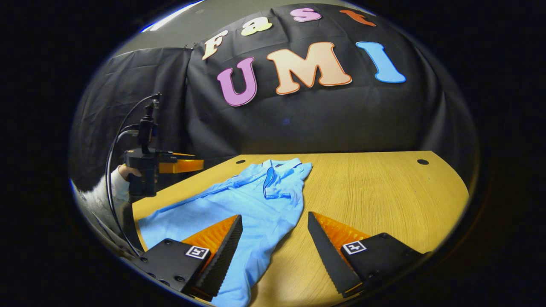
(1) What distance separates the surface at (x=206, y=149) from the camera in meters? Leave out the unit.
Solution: 0.897
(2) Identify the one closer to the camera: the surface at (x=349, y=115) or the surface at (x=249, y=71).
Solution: surface at (x=349, y=115)
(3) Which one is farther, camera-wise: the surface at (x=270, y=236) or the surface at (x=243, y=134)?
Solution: surface at (x=243, y=134)
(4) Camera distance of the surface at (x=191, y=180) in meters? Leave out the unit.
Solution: 0.590
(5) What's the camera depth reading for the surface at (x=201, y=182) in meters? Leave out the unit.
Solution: 0.537
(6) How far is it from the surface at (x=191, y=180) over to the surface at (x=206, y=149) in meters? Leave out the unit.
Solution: 0.370
